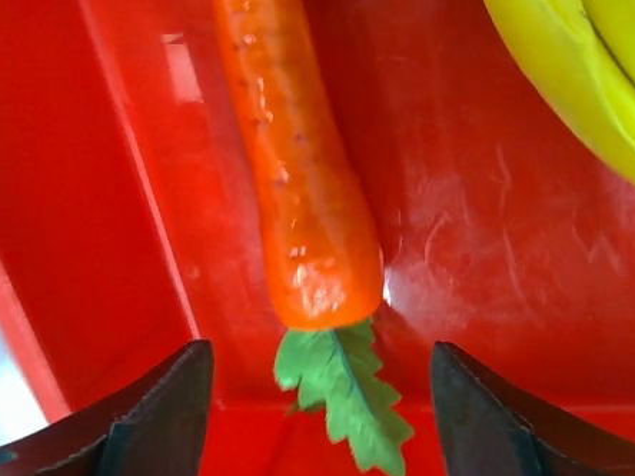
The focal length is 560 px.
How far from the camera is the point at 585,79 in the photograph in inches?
4.56

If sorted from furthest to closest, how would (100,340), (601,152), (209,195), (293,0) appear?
(209,195), (100,340), (293,0), (601,152)

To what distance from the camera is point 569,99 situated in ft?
0.401

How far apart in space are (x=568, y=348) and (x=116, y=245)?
17.5 centimetres

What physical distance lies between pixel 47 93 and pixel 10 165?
0.030 m

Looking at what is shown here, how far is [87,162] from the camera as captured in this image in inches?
8.02

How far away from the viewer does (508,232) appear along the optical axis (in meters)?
0.196

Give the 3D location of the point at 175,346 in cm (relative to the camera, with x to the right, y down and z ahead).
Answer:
(-6.1, 4.7, 23.9)

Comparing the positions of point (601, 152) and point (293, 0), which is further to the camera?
point (293, 0)

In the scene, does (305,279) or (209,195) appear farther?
(209,195)

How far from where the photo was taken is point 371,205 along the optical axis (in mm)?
206

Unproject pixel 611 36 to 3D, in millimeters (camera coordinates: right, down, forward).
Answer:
(57, -39, 110)

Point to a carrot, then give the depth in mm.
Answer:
(293, 146), 177 mm

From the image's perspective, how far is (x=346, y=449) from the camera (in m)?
0.220

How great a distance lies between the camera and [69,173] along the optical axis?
0.642 feet

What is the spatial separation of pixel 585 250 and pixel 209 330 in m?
0.157

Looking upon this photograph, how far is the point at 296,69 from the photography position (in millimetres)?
173

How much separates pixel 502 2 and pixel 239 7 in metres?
0.078
